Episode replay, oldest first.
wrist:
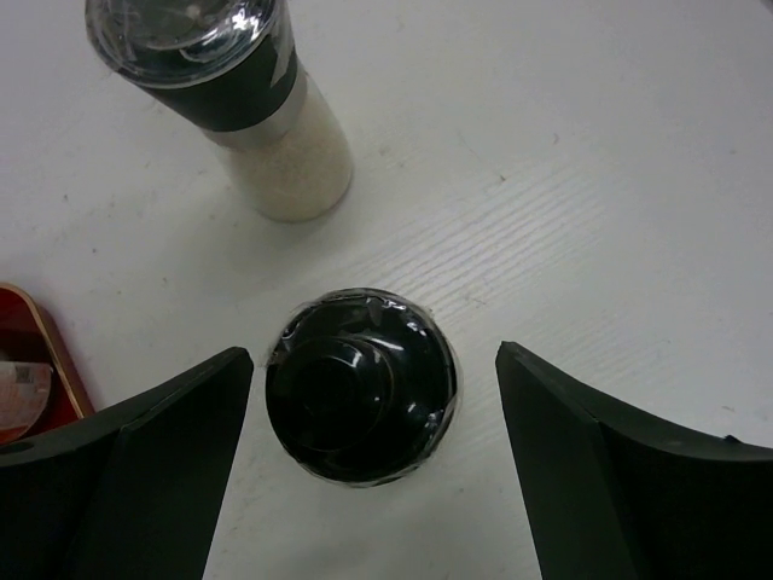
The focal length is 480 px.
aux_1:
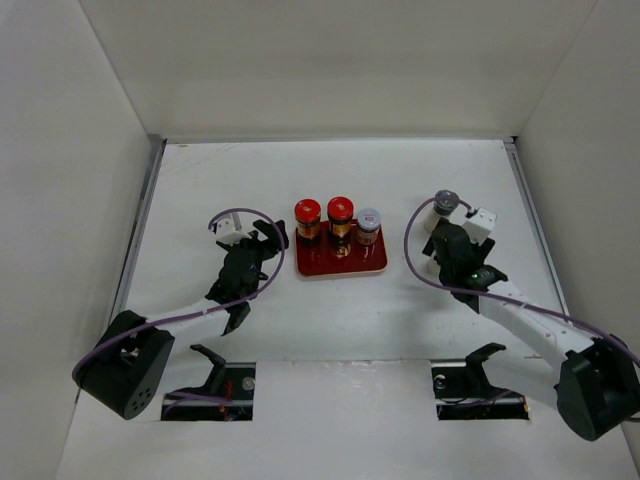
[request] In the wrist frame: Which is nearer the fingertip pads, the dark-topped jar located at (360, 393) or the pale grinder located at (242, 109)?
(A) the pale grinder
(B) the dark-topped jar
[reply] (B)
